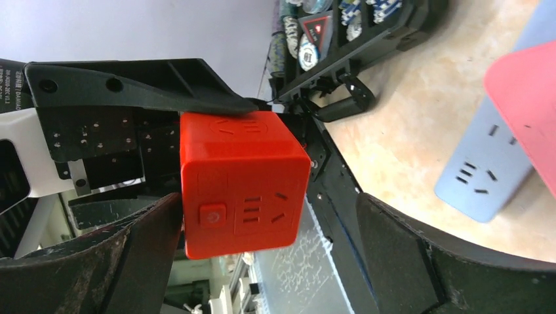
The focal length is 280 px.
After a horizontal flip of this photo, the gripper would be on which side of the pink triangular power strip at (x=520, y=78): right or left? Right
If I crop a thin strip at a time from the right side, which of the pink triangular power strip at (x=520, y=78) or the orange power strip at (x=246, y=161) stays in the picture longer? The orange power strip
